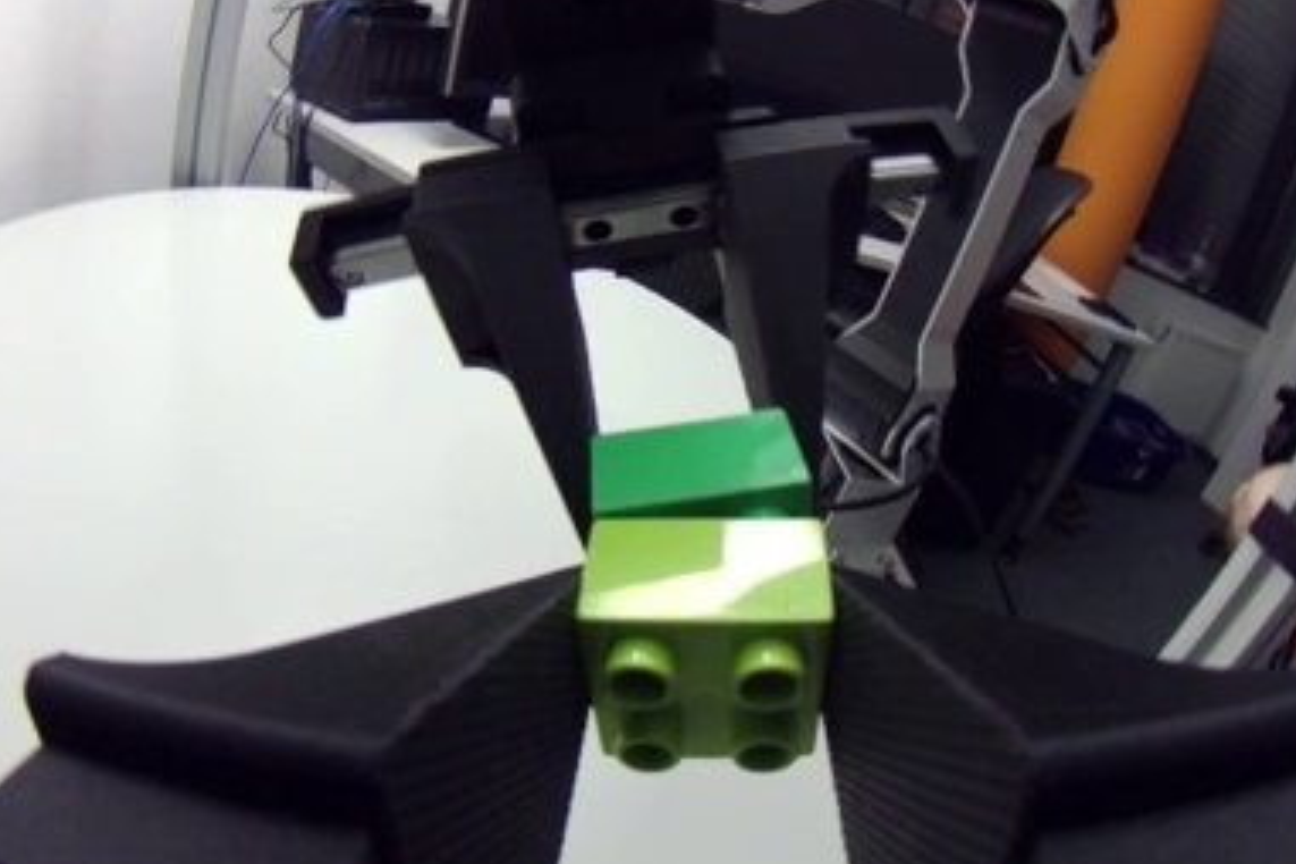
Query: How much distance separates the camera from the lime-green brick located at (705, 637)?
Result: 89 mm
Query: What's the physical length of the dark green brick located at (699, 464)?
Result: 30 mm
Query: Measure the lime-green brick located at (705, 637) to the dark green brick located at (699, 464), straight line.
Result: 27 mm
